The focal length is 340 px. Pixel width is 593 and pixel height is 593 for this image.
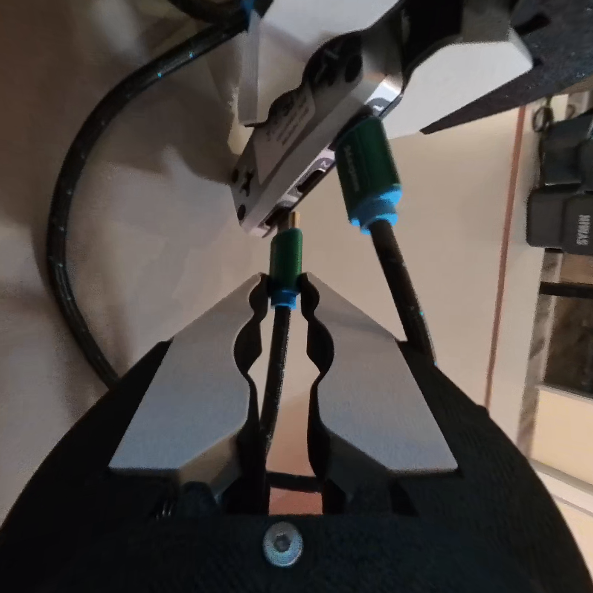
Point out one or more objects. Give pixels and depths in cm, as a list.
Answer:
- switch (302, 144): 12.3 cm

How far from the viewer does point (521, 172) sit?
0.442 metres

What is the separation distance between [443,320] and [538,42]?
304 mm

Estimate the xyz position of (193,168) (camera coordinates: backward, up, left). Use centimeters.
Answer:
(-16.5, 6.1, 5.0)

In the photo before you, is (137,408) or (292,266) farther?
(292,266)

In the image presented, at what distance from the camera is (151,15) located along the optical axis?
143mm

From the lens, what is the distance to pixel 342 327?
0.101 meters

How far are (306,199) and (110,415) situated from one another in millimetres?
174

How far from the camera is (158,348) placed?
92mm

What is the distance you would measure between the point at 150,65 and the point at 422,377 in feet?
0.465

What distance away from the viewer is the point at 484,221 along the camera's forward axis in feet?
1.300

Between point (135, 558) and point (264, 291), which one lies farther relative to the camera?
point (264, 291)

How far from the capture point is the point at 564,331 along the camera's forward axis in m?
3.463

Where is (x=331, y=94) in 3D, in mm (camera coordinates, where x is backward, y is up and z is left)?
(-110, 63, -10)

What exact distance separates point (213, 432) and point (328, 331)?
1.71 inches

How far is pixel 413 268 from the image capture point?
0.313 meters

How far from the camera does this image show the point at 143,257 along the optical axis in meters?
0.156

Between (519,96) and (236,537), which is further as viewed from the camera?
(519,96)
